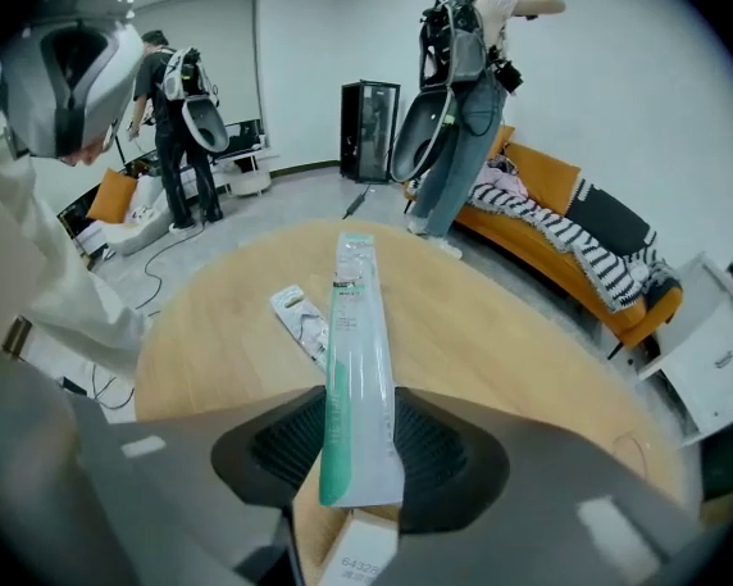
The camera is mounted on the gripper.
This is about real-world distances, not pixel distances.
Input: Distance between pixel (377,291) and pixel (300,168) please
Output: 279.4 centimetres
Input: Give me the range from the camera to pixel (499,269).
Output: 106.1 centimetres
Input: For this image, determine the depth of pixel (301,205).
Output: 155.9 centimetres
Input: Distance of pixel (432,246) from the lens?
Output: 34.1 centimetres
